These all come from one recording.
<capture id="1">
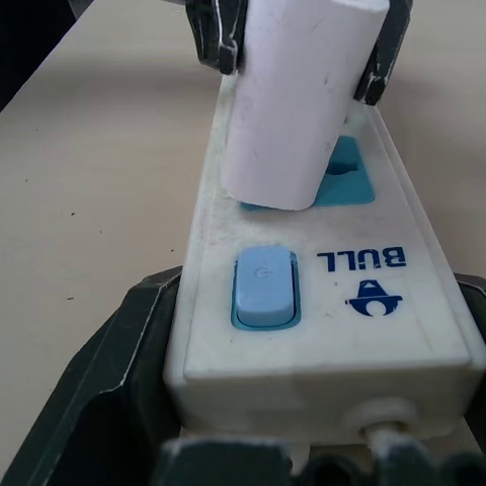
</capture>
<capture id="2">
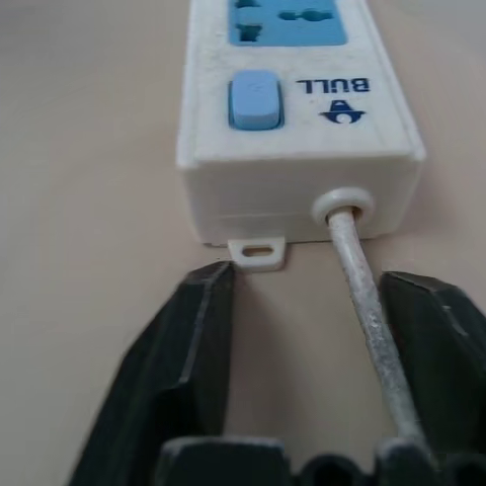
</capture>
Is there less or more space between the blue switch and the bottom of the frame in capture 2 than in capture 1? More.
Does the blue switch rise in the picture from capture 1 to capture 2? Yes.
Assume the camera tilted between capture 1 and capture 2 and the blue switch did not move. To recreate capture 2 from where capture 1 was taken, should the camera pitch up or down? Down.
